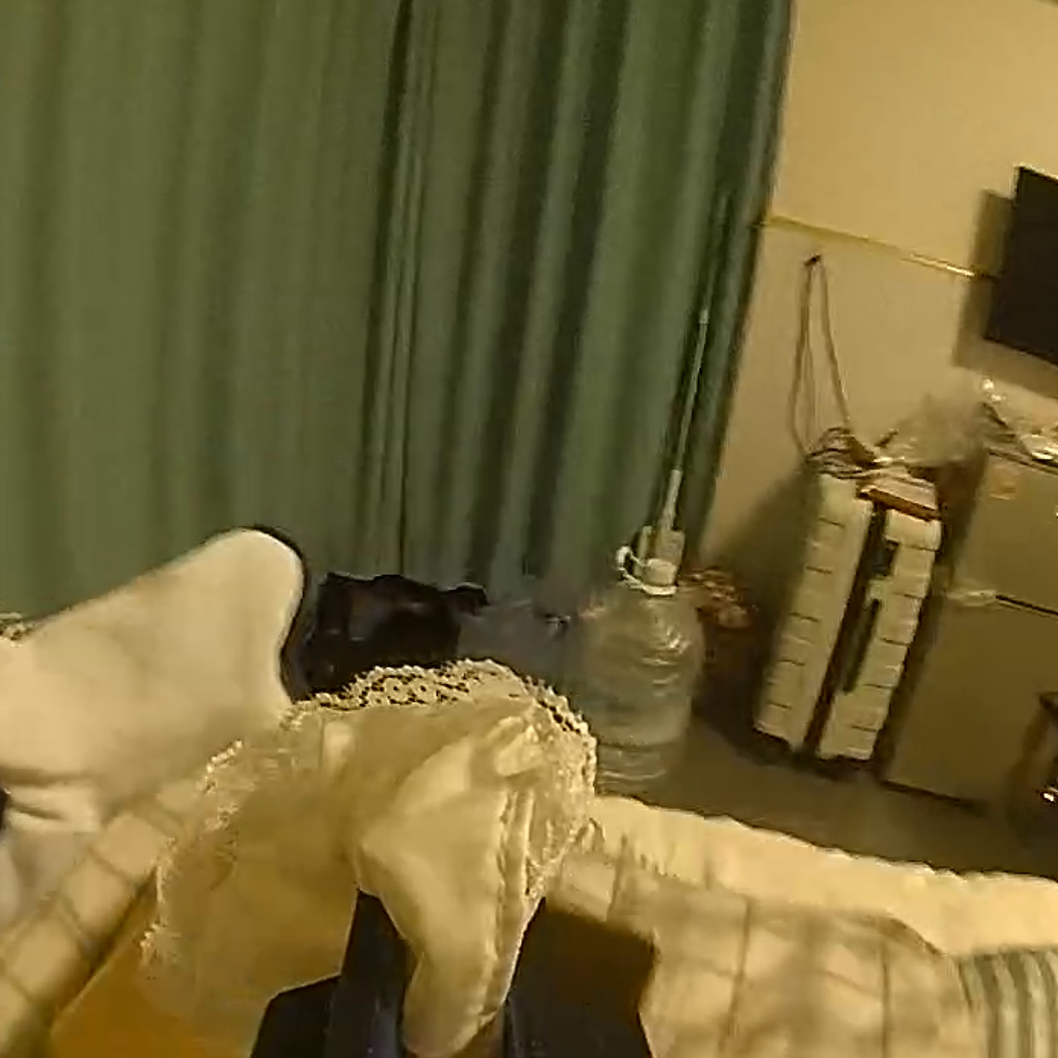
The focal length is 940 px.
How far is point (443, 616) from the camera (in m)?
2.32
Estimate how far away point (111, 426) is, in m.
1.34
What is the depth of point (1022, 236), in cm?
162.8
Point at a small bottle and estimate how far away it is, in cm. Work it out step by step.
Location: (639, 634)
Edge pixels: (571, 661), (697, 683)
Span in the image = sqrt((697 - 571)**2 + (683 - 661)**2) = 128 px
Real span ~ 24.7 cm
Distance = focal length * real span / span in the image = 940 * 24.7 / 128 = 181.4 cm
